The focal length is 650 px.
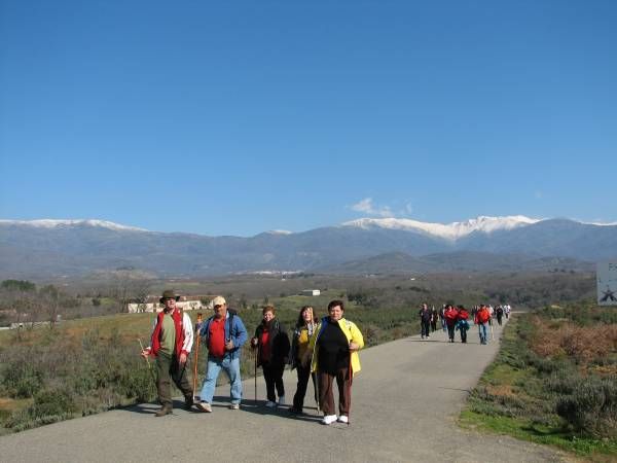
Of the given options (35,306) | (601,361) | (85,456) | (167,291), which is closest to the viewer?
(85,456)

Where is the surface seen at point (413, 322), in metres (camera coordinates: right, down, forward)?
(7.40, 6.39, 45.66)

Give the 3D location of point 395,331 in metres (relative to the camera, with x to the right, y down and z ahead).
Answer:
(4.41, 5.08, 32.97)

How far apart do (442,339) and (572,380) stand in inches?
555

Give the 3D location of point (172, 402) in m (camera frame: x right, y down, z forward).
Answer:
(-2.10, 2.64, 10.02)

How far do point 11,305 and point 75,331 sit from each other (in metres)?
28.2

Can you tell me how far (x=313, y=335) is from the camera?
365 inches

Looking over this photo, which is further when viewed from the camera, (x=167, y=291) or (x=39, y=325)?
(x=39, y=325)

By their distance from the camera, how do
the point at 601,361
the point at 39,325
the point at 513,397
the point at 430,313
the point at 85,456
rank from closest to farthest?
the point at 85,456
the point at 513,397
the point at 601,361
the point at 430,313
the point at 39,325

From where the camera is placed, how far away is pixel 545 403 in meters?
11.2

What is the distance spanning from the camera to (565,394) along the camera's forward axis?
12.6 m

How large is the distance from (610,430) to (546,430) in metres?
0.92

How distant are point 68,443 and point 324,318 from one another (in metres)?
3.58

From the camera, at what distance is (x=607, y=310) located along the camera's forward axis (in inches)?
1793

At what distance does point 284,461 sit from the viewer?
6992 mm

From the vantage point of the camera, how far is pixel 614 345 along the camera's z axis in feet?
77.7

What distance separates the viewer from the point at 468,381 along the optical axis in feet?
45.7

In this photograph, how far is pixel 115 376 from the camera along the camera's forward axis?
15.1 meters

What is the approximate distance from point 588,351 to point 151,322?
2986cm

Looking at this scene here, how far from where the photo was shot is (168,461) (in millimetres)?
6949

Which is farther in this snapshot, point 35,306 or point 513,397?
point 35,306

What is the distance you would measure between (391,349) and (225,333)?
13.6m

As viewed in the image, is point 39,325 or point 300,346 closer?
point 300,346
